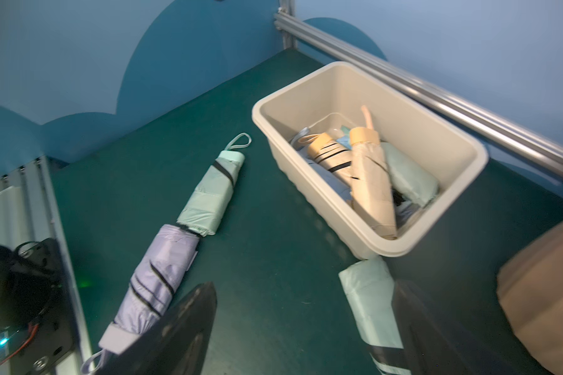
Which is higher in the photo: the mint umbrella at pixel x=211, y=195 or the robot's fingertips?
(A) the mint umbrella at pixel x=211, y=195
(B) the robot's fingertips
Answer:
(A)
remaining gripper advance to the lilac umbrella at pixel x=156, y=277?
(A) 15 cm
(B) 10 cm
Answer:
(A)
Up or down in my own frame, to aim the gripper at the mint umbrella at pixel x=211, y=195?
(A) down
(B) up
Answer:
(A)
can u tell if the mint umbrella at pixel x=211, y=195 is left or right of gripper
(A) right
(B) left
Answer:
(B)
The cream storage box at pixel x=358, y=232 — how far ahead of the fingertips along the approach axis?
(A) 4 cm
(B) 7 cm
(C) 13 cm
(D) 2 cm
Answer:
(C)
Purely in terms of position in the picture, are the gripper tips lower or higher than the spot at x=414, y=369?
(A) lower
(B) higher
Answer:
(B)
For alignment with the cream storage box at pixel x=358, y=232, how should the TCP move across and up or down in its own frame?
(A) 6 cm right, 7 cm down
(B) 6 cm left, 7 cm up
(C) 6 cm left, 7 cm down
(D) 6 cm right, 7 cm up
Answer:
(A)
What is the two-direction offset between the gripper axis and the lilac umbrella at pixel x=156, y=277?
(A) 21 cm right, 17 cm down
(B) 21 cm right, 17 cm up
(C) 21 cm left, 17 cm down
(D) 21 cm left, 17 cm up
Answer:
(C)
